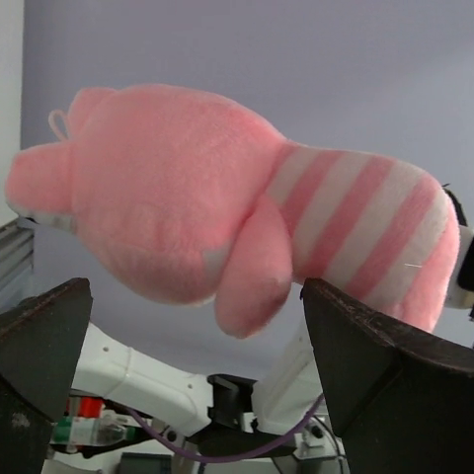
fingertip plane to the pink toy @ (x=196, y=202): 0.019 m
